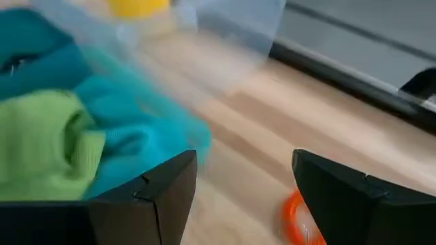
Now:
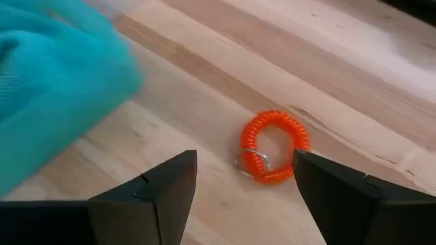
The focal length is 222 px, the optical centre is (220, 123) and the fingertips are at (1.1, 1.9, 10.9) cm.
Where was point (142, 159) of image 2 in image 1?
[202, 226]
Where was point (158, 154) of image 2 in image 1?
[214, 221]
